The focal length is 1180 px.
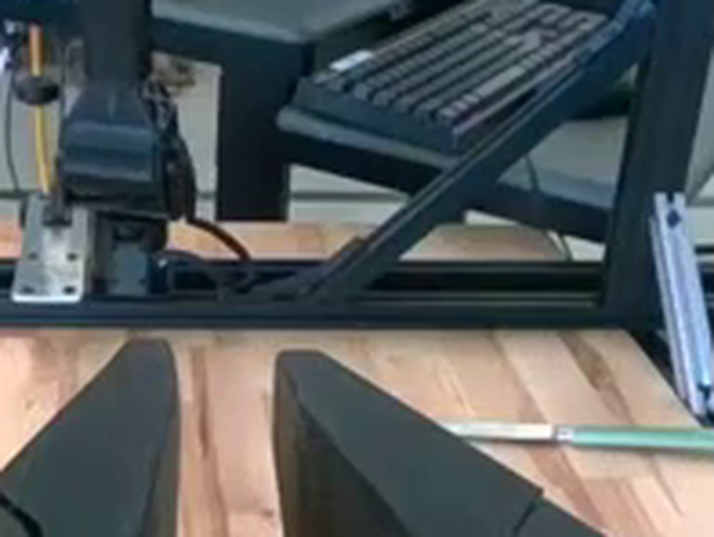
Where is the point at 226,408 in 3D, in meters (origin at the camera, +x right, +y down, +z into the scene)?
(-0.063, 0.065, 0.556)

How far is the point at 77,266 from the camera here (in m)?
0.63

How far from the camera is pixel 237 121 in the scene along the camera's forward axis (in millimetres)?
961

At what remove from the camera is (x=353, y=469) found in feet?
0.27

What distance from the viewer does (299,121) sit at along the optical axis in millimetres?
944

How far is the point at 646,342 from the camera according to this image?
2.223ft

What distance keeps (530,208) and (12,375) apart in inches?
15.28

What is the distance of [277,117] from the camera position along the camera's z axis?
0.95 meters

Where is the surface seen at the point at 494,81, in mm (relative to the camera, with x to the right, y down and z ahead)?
(107, -154, 993)

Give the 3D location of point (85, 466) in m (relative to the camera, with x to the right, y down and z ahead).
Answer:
(-0.018, 0.013, 0.078)

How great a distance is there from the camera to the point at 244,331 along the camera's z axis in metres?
0.62

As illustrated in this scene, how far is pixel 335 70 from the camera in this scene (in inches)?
38.34

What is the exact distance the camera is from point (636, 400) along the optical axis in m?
0.62
